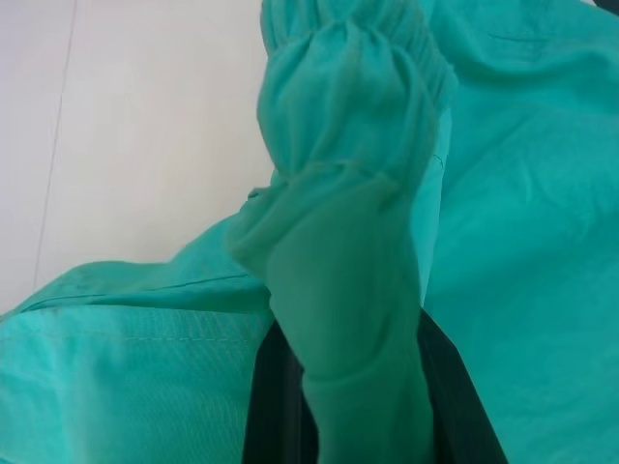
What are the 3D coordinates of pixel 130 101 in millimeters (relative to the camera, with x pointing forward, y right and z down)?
(286, -136, -100)

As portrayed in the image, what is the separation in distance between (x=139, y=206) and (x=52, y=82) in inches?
6.48

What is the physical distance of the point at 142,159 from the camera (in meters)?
0.260

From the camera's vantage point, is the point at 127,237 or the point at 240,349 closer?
the point at 240,349

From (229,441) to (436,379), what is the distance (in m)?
0.048

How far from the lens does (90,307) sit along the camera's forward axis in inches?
3.97

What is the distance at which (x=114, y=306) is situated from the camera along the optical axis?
0.326 feet

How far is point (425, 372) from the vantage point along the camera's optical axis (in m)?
0.067

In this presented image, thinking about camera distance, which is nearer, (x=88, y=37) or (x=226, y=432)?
(x=226, y=432)

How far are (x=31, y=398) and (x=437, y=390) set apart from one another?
115mm

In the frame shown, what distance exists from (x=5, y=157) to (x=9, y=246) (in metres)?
0.081

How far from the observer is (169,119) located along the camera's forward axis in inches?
10.68

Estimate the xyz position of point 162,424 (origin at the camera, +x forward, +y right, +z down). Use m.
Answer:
(0.089, -0.034, 0.045)

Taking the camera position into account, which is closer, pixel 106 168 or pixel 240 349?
pixel 240 349

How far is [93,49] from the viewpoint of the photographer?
1.055 feet

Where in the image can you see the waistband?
(347, 232)

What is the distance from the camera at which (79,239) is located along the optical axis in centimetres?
24.2

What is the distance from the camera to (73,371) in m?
0.102
